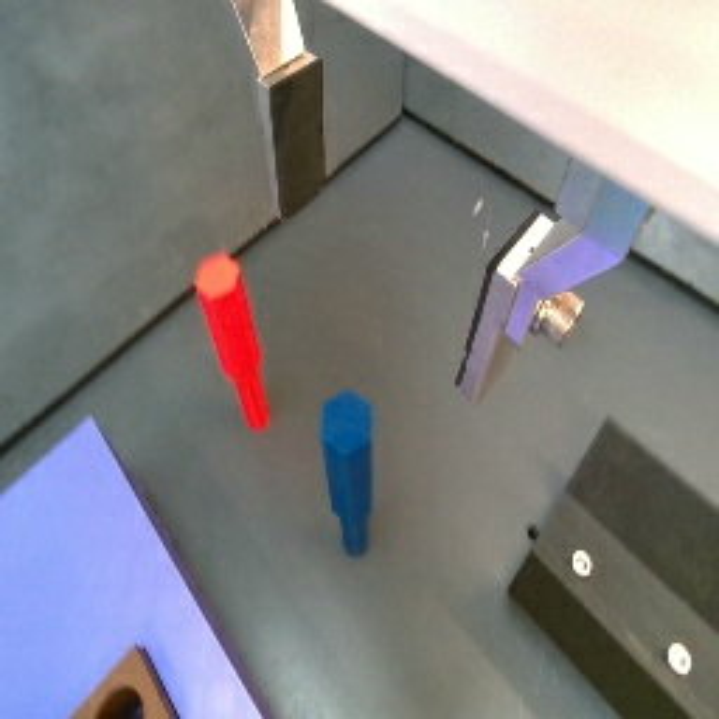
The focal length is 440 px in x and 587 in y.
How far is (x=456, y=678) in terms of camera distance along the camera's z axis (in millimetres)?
220

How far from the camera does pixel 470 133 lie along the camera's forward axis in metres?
0.413

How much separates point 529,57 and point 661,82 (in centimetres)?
1.8

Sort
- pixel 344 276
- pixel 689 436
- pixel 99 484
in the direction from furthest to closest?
1. pixel 344 276
2. pixel 689 436
3. pixel 99 484

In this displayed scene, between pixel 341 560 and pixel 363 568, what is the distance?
0.52 inches

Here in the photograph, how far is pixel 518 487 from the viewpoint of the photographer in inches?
10.48

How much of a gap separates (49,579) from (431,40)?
225mm

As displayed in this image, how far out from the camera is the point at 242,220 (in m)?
0.363

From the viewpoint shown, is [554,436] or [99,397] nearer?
[554,436]

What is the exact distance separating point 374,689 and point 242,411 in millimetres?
143

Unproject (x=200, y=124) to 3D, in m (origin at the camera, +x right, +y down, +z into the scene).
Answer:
(-0.118, -0.140, 0.344)

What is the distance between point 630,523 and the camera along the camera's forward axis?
238 millimetres

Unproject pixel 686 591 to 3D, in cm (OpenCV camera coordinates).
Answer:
(17.3, 8.8, 22.5)

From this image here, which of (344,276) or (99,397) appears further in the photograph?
(344,276)

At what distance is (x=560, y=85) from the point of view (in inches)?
2.56

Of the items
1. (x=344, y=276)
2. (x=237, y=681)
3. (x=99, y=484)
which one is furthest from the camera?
(x=344, y=276)

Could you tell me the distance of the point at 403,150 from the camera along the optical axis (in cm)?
42.8

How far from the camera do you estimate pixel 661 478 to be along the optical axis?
0.749 ft

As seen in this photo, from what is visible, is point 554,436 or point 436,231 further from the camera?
point 436,231

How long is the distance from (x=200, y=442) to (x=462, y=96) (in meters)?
0.329

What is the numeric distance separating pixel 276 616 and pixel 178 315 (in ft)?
0.626

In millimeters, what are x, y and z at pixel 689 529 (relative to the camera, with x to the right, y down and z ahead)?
(173, 64, 223)

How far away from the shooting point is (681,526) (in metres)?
0.225
